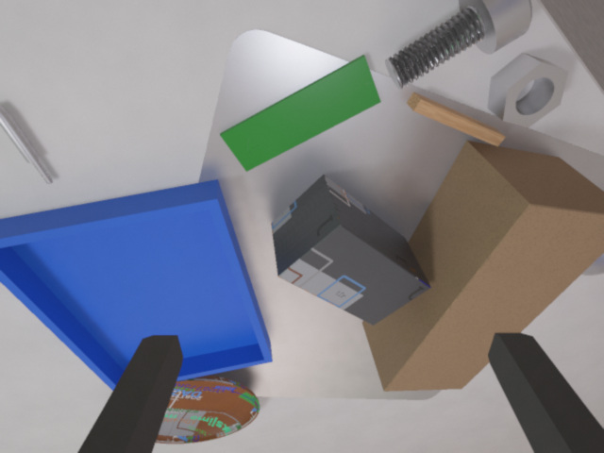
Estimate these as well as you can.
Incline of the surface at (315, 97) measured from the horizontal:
0 degrees
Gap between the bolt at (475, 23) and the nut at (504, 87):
2.8 centimetres
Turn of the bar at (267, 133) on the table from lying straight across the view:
26 degrees
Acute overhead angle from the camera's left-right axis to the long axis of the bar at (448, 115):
24 degrees
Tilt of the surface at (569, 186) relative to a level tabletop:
90 degrees
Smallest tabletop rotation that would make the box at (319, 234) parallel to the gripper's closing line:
46 degrees
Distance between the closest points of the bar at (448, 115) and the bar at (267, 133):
1.9 centimetres
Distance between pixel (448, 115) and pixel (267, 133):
12.0 centimetres
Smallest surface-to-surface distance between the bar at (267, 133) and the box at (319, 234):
3.3 centimetres
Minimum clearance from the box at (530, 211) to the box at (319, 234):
0.5 centimetres
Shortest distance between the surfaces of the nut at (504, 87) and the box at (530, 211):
2.4 centimetres
